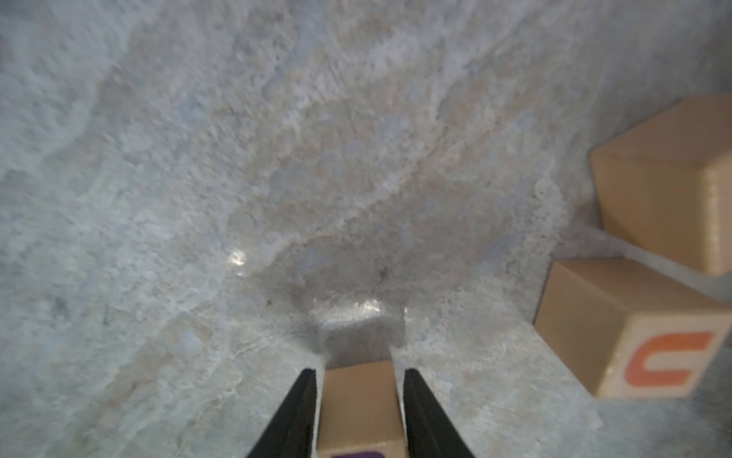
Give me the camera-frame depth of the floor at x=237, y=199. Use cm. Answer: 8.2
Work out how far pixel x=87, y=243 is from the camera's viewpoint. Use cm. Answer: 8.6
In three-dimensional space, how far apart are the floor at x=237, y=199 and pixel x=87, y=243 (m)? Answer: 0.054
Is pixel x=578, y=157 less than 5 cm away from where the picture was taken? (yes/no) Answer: no
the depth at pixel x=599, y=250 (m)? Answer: 0.091
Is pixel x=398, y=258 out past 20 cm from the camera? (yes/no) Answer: no
